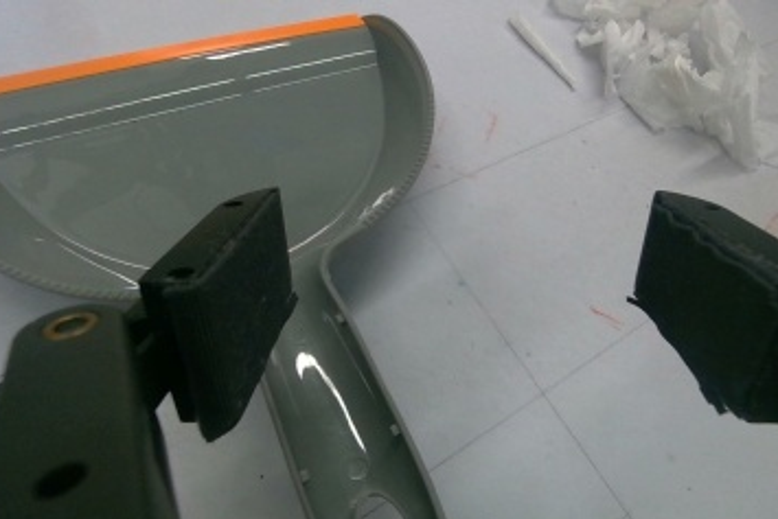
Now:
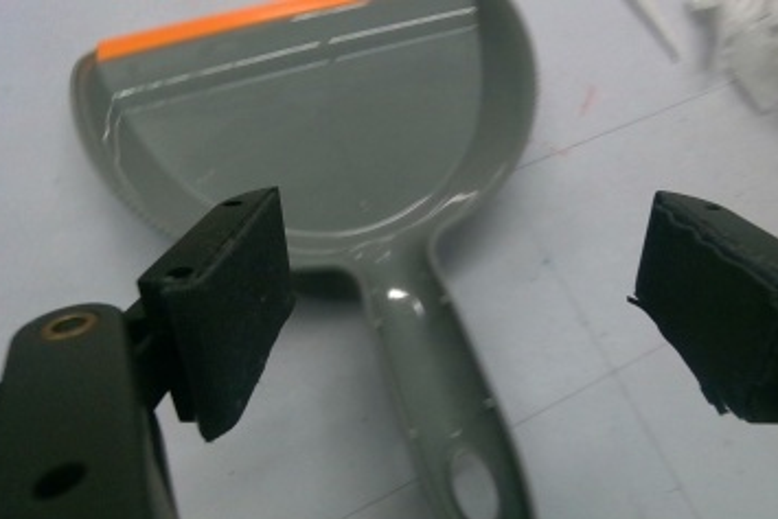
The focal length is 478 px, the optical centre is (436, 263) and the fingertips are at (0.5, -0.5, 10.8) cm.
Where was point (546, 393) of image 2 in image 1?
[473, 422]
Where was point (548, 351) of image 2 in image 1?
[469, 376]
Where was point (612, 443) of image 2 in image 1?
[548, 471]
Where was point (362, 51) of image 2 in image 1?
[270, 85]
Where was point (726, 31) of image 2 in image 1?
[612, 61]
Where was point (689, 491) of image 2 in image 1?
[636, 517]
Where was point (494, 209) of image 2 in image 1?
[401, 232]
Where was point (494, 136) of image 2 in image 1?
[396, 156]
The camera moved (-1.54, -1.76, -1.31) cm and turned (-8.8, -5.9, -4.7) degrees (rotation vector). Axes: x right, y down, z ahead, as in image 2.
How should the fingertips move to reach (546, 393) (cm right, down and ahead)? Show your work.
Same point in image 1: (473, 422)
Lens distortion: small
Without the rotation = (473, 422) rotated by (8.8, 5.9, 4.7) degrees = (511, 350)
Shift in y = 350 - 393 = -43 px
Pixels from centre = 350 - 263 = 87 px
Depth = (focal length * move down - pixels from centre * move ahead) / shift = (478 * (-1.76) - 87 * (-1.31)) / (-43) = (-841.28 - (-113.97)) / (-43) = -727.31 / (-43) = 16.9 cm
Right of the camera = (x - centre x) * depth / focal length = (546 - 436) * 16.9 / 478 = 3.9 cm
Down from the camera = (y - centre y) * depth / focal length = (393 - 263) * 16.9 / 478 = 4.6 cm
From the fingertips = (right, down, depth) - fingertips = (3.9, 4.6, 16.9) - (0.5, -0.5, 10.8) = (3.4, 5.1, 6.1) cm
Between the fingers? no
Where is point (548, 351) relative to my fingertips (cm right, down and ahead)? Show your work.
Same point in image 1: (469, 376)
Lens distortion: small
Without the rotation = (469, 376) rotated by (8.8, 5.9, 4.7) degrees = (511, 306)
Shift in y = 306 - 351 = -45 px
Pixels from centre = 306 - 263 = 43 px
Depth = (focal length * move down - pixels from centre * move ahead) / shift = (478 * (-1.76) - 43 * (-1.31)) / (-45) = (-841.28 - (-56.33)) / (-45) = -784.95 / (-45) = 17.4 cm
Right of the camera = (x - centre x) * depth / focal length = (548 - 436) * 17.4 / 478 = 4.1 cm
Down from the camera = (y - centre y) * depth / focal length = (351 - 263) * 17.4 / 478 = 3.2 cm
From the fingertips = (right, down, depth) - fingertips = (4.1, 3.2, 17.4) - (0.5, -0.5, 10.8) = (3.6, 3.7, 6.6) cm
Between the fingers? no
